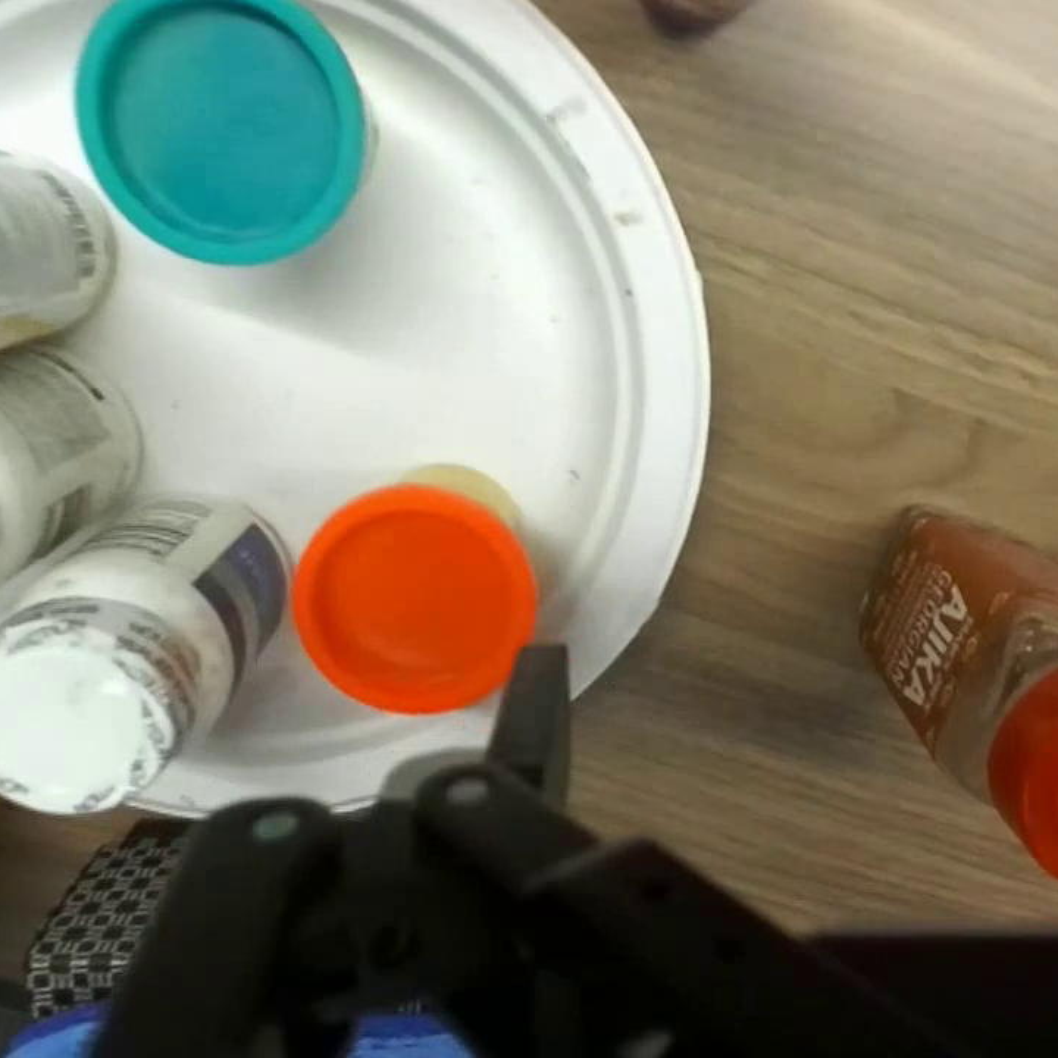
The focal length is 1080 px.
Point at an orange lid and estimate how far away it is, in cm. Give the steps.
Position in the image: (413, 582)
Opposite edges: (363, 702), (465, 498)
Size in pixels = √((465 - 363)² + (702 - 498)²) = 228 px
Real size ≈ 5.0 cm
Distance = focal length · real size / size in pixels = 1080 · 5.0 / 228 = 23.7 cm
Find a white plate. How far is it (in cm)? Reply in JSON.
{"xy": [472, 335], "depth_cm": 26.4}
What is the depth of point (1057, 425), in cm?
28.6
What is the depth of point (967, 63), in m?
0.256
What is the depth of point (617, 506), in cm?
26.4
